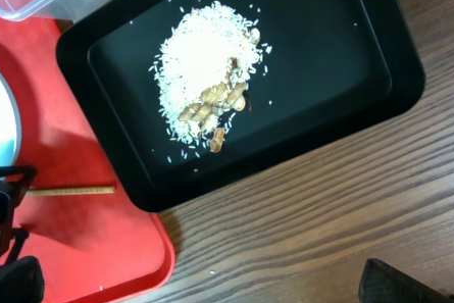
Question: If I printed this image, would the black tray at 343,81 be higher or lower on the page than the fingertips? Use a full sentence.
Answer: The black tray at 343,81 is higher in the image.

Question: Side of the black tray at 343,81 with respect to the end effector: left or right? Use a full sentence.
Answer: In the photo, the black tray at 343,81 is found to the right of the gripper.

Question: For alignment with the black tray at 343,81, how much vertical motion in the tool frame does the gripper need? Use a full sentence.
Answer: The vertical component of the black tray at 343,81's offset from the gripper axis, in the wrist image, is 0.8 centimetres up.

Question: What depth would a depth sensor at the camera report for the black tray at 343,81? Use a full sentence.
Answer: The camera depth at the black tray at 343,81 is 29.1 centimetres.

